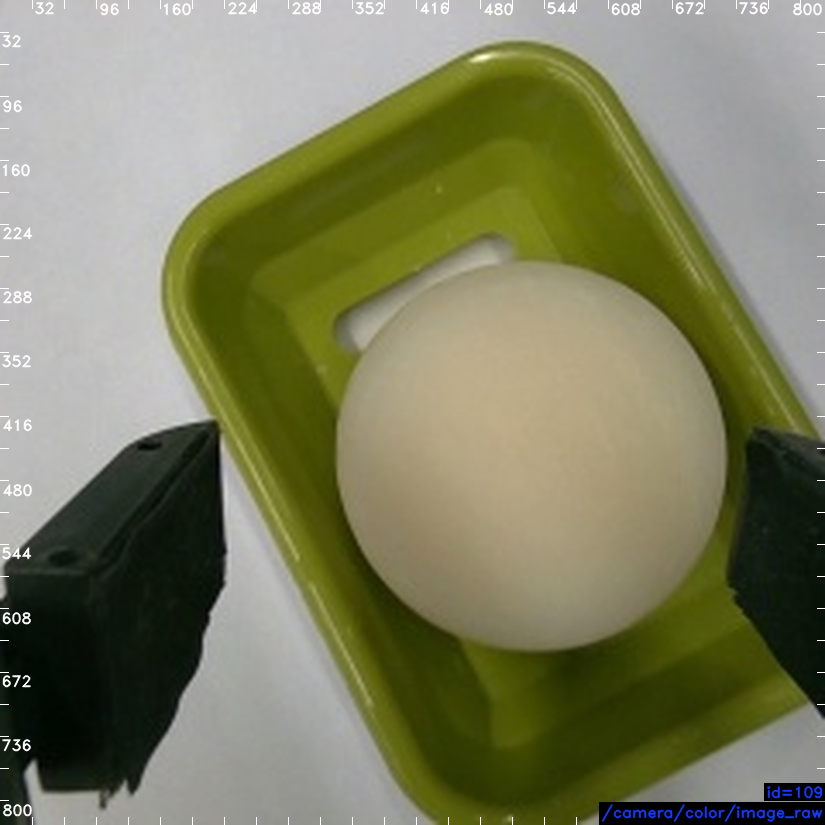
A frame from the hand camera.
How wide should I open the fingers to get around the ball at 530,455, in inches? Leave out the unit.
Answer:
2.5
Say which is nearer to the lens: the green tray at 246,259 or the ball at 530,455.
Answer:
ball
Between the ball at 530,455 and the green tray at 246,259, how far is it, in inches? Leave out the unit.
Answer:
2.7
